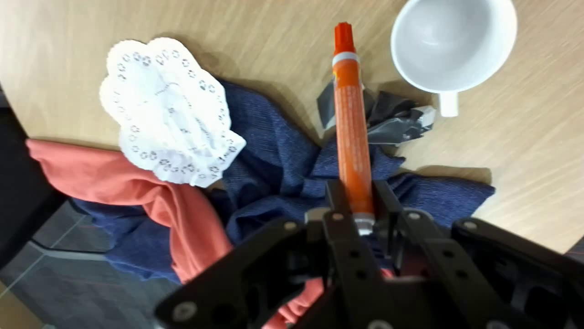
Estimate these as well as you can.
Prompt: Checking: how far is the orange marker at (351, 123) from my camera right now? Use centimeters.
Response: About 16.7 cm.

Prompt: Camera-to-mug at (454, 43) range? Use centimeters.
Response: Somewhere near 32.5 cm.

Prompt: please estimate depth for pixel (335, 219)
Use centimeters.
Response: Its depth is about 12.6 cm.

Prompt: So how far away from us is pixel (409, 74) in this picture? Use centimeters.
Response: Estimated at 29.8 cm.

